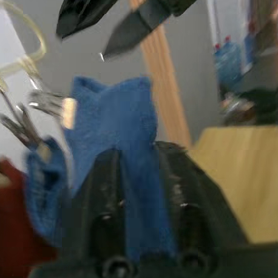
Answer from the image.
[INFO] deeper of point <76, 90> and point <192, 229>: point <76, 90>
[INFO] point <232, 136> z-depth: 460mm
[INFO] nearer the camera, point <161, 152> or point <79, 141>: point <161, 152>
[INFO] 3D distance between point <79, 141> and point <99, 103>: 24mm
